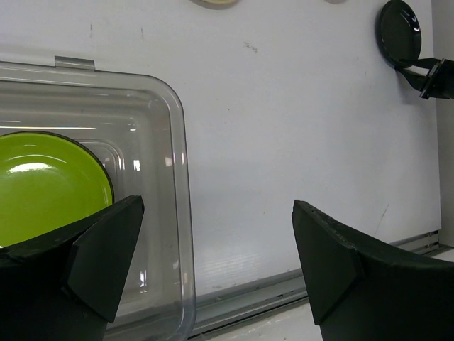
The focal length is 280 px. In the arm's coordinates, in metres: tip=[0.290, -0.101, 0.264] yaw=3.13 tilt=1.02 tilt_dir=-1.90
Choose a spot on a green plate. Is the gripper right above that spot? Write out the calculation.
Green plate: at (42, 185)
Where the gripper would land: (136, 194)
Offset right in the picture: about -0.104 m
Offset up in the picture: about 0.011 m
Picture right, in the arm's axes = (cos(yaw), sin(yaw)) = (cos(3.13), sin(3.13)) = (-1.000, 0.012)
Picture up, in the arm's axes = (-sin(yaw), cos(yaw)) = (-0.012, -1.000)
Move = offset right * picture right + offset up * picture up = -0.104 * (-1.000, 0.012) + 0.011 * (-0.012, -1.000) = (0.104, -0.012) m
Goal = tip + move = (0.290, -0.101) + (0.104, -0.012) = (0.394, -0.113) m
Length of the move = sqrt(0.104^2 + (-0.012)^2) = 0.105 m
Lined up (within 0.02 m)? 0.105 >= 0.02, so no
